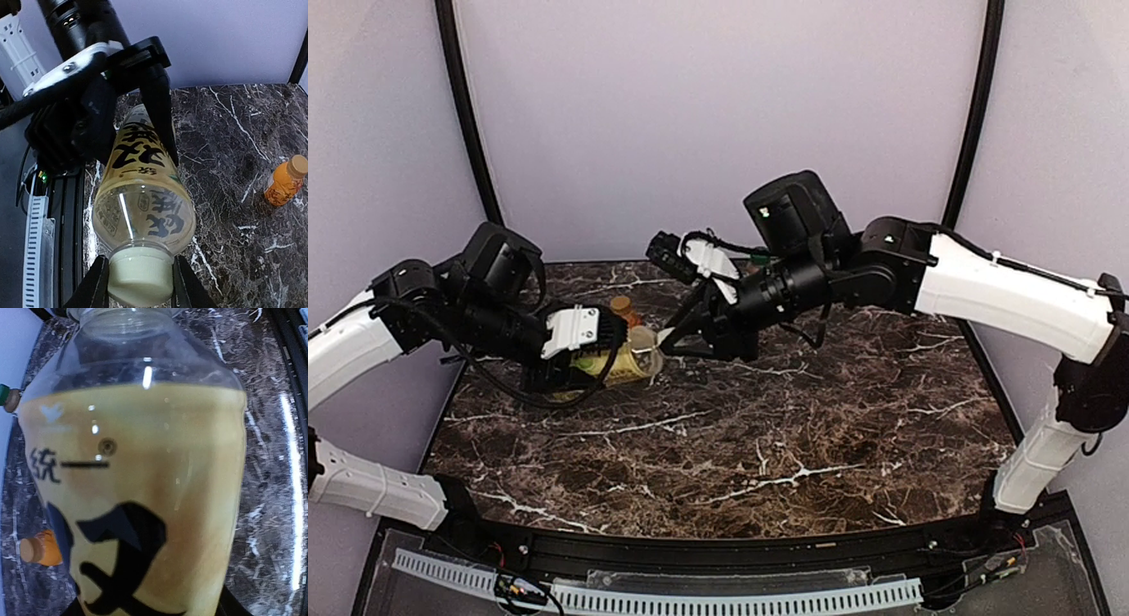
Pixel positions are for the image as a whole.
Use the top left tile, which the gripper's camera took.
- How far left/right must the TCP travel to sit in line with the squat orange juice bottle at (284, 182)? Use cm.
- For the squat orange juice bottle at (284, 182): 25.9cm right.
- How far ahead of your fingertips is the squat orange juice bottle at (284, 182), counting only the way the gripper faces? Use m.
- Around 0.221m forward.
